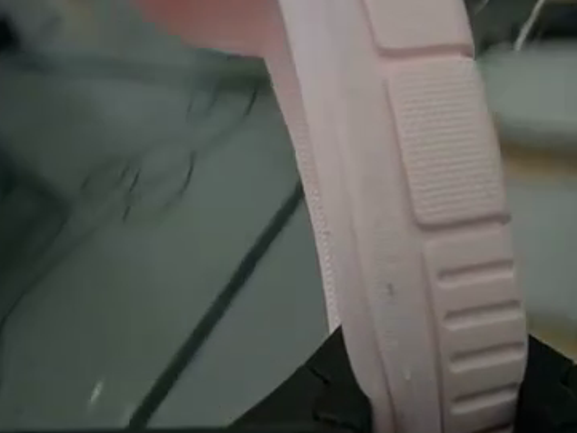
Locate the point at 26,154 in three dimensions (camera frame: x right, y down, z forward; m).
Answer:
(-1.477, -0.352, 3.260)

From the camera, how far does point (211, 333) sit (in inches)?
68.55

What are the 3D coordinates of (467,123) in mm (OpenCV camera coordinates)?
(24, -12, 66)

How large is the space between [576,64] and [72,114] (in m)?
3.450

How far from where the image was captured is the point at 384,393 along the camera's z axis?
0.213 ft

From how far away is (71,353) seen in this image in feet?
6.549

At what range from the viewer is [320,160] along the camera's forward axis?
0.230 ft

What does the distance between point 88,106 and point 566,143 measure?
344.1 centimetres

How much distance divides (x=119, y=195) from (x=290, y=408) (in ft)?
8.635

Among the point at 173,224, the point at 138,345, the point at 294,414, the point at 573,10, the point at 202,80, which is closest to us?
the point at 294,414

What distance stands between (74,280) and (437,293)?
2403 millimetres

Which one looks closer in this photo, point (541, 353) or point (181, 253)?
point (541, 353)

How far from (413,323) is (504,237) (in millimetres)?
17

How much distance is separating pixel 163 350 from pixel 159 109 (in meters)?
1.599

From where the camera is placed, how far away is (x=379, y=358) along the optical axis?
0.213ft

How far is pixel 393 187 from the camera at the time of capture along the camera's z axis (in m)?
0.065

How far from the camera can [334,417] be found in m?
0.059

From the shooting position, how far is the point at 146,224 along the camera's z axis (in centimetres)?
232.1

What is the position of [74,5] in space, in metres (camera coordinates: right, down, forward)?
(-1.727, -1.732, 4.662)

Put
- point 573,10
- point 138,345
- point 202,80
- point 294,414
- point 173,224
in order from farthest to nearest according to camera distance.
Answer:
point 202,80 > point 173,224 > point 138,345 > point 573,10 > point 294,414

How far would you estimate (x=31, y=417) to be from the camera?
1878mm

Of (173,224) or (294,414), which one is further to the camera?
(173,224)

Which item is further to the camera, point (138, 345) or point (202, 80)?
point (202, 80)
